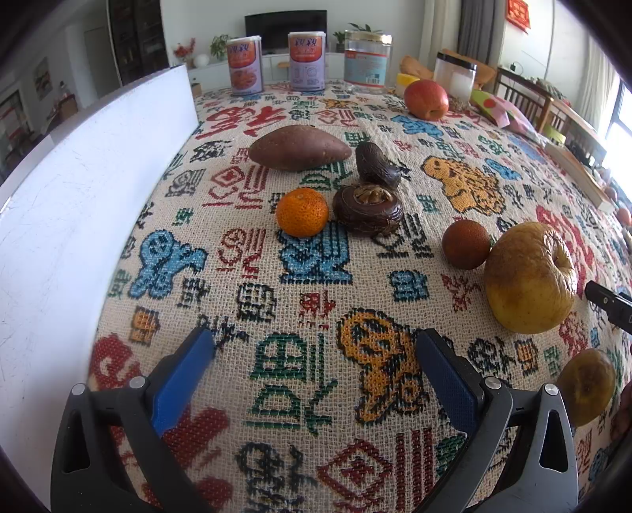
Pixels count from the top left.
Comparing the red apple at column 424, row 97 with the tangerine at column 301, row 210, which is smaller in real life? tangerine
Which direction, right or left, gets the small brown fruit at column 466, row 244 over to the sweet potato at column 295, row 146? left
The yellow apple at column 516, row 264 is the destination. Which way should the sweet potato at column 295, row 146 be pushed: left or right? right
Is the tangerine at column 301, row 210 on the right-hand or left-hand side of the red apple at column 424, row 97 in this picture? left
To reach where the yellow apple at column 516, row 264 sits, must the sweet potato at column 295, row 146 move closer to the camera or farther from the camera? closer
